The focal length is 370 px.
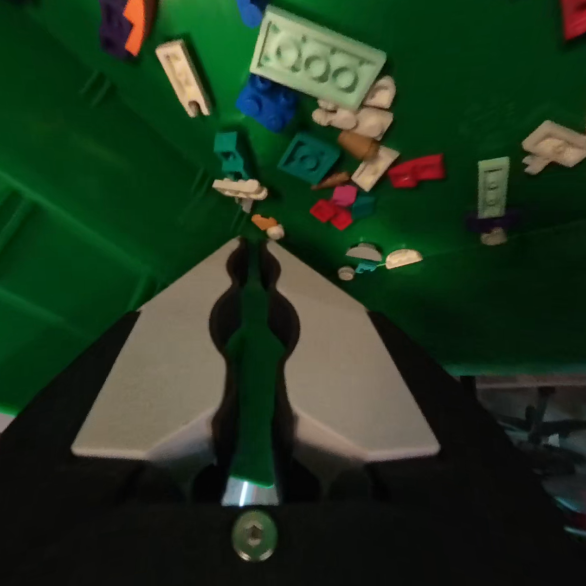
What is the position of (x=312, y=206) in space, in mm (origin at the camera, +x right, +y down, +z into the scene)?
(6, -36, 153)

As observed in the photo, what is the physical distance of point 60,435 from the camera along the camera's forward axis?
0.064 metres

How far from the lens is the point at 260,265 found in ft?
0.452

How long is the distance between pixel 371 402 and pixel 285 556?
0.033 m

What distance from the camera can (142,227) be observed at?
121mm

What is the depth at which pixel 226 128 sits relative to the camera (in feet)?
0.411

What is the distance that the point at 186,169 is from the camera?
0.450ft

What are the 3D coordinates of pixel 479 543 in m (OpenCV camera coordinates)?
(0.025, 0.035, 0.057)

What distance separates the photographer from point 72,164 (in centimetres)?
10.4

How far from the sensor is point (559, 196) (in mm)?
132

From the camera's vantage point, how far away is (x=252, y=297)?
0.160 m

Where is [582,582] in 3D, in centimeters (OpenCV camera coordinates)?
(3.7, 3.8, 5.5)

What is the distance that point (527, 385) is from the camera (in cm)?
202.5
